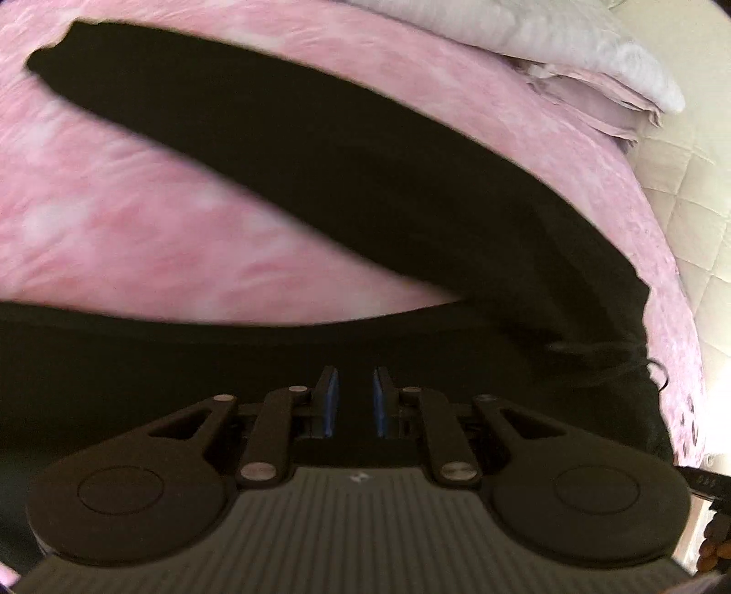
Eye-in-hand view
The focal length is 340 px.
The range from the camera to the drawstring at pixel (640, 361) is 29.9 centimetres.
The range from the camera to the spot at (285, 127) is 23.1 centimetres.
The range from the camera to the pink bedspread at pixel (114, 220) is 16.2 centimetres.
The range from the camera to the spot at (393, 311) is 20.9 centimetres.
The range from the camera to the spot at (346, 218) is 22.1 centimetres.
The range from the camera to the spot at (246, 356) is 16.8 centimetres.
